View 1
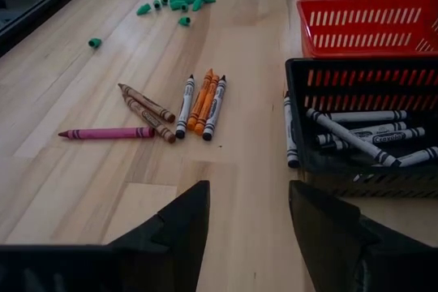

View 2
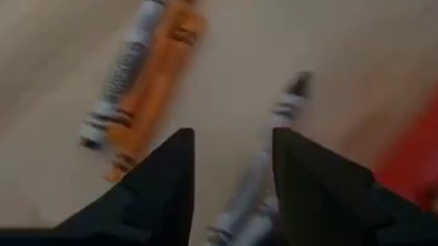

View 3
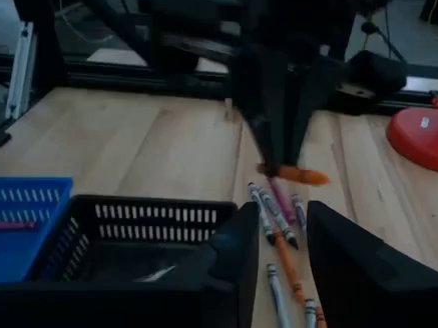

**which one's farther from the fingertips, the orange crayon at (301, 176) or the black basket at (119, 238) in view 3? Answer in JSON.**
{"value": "black basket"}

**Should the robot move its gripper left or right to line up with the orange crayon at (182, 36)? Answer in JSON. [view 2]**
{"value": "left"}

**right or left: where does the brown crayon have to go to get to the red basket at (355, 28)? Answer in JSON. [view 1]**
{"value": "right"}

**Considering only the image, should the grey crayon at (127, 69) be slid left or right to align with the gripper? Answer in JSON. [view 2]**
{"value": "right"}

